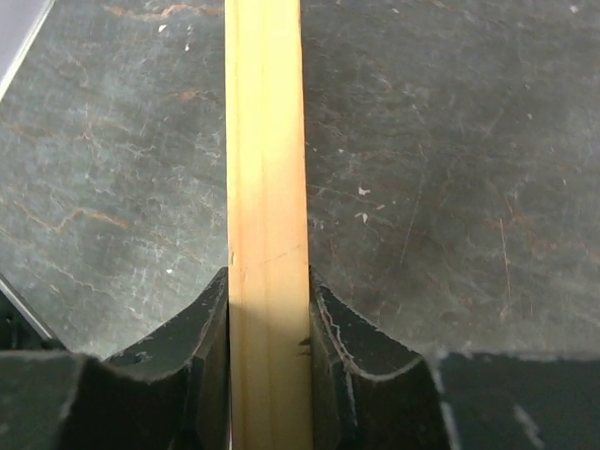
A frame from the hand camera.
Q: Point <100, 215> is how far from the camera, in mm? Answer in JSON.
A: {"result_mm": 514}
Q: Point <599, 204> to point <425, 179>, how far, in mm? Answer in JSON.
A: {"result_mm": 136}
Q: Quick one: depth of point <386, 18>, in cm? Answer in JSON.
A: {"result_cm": 43.2}
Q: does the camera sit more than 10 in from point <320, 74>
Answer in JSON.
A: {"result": true}
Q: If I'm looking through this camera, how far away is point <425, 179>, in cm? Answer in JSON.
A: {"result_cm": 40.7}
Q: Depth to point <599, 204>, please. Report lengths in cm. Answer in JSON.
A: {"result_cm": 36.5}
